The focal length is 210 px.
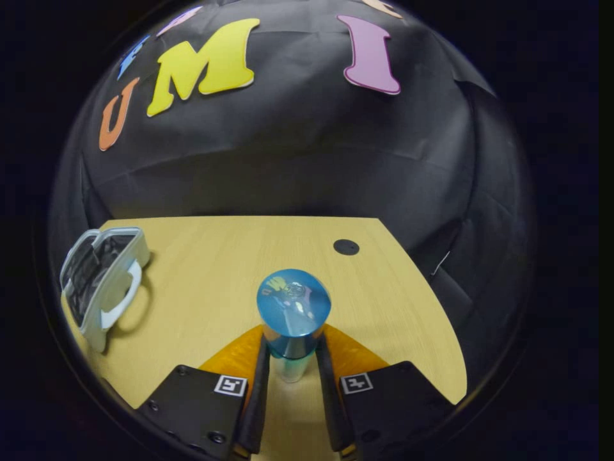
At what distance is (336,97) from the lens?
372mm

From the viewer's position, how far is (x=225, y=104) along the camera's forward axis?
1.207ft

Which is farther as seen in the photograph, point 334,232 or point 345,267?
point 334,232

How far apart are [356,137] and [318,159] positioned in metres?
0.114

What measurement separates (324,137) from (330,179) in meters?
0.122

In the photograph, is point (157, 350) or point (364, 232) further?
point (364, 232)

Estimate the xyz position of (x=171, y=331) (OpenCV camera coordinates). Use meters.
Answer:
(-0.194, 0.166, 0.206)

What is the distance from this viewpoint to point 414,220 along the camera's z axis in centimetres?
56.3

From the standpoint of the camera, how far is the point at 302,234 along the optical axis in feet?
1.489

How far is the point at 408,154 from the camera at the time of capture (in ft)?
1.506

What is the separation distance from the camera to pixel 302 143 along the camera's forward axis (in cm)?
43.7

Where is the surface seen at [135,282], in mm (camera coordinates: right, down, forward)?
(-274, 95, 225)

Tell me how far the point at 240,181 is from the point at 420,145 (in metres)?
0.503

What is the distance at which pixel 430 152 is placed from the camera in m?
0.454

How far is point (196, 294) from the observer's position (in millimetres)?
277

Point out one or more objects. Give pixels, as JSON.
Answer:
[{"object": "suitcase", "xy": [103, 282]}]

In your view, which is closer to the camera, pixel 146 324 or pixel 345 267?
pixel 146 324

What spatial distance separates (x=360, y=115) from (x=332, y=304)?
0.465 metres
